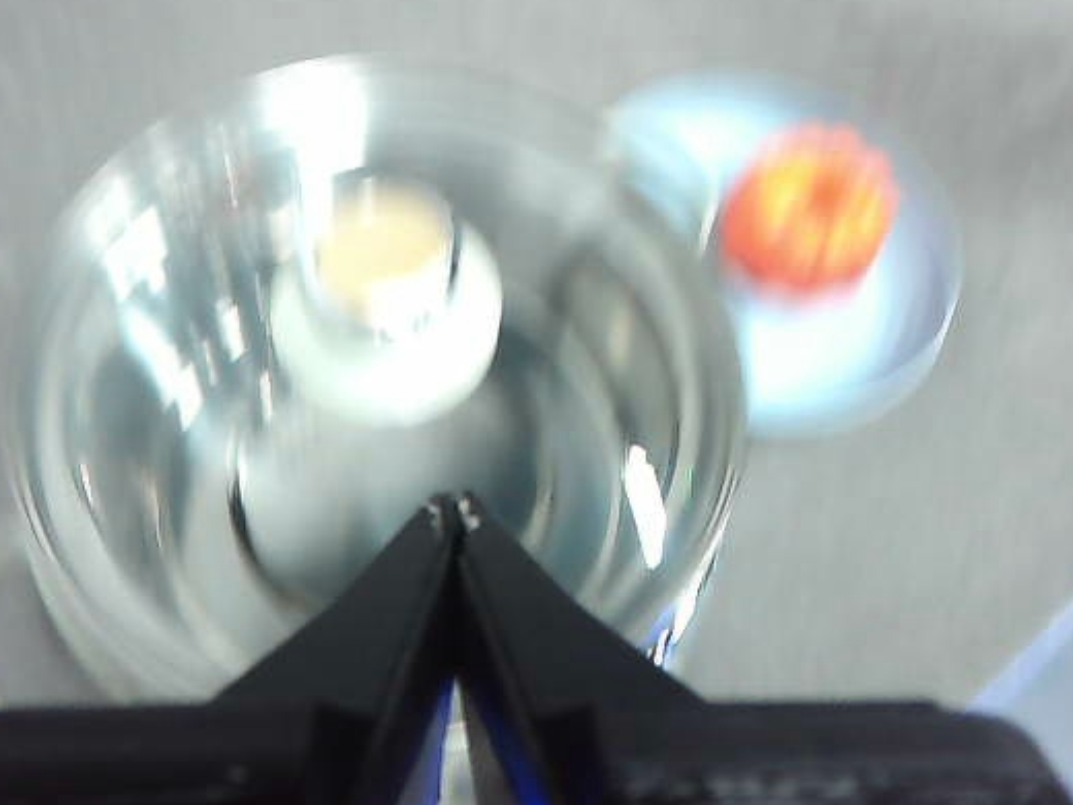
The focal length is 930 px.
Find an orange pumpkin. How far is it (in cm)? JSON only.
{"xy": [811, 209], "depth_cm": 46.1}
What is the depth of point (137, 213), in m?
0.342
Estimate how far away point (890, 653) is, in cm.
40.3
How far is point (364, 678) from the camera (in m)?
0.082
